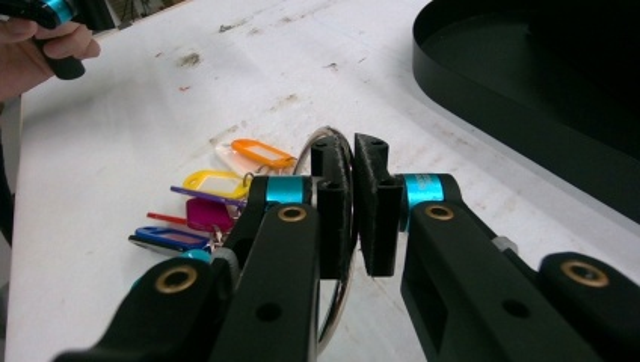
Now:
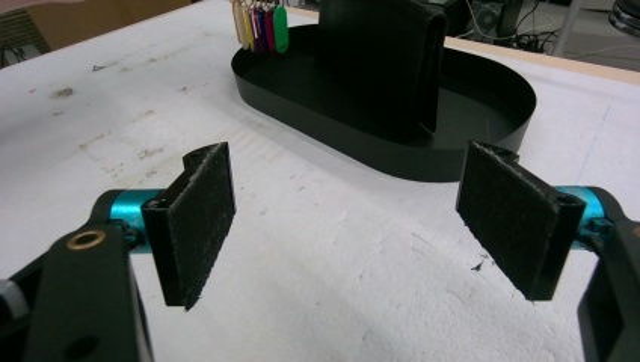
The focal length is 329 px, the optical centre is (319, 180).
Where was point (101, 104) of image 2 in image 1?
[232, 80]
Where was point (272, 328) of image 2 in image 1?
out of view
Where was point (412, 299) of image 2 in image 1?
out of view
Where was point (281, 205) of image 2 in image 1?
hidden
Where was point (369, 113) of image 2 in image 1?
out of view
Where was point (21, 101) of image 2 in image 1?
[148, 68]
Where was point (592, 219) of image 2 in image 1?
on the gripper
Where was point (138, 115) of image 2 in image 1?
[277, 100]
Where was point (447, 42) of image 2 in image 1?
out of view
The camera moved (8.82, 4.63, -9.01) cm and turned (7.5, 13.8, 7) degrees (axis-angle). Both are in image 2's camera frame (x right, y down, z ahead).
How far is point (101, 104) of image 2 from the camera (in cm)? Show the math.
Same point in image 1: (232, 80)
Lens distortion: small
With the camera's turn undone = (232, 80) rotated by (-7.5, -13.8, -7) degrees = (134, 135)
Shift in x = 134 - 101 = 33 px
Pixels from centre = 134 - 319 = -185 px
Depth = (focal length · move right - pixels from centre · move ahead) / shift = (329 · 8.82 - (-185) · (-9.01)) / 33 = (2901.78 - 1666.85) / 33 = 1234.93 / 33 = 37.4 cm
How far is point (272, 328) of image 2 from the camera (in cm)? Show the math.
Same point in image 1: out of view, so can't triangulate
Depth by eye ≈ 16.6 cm
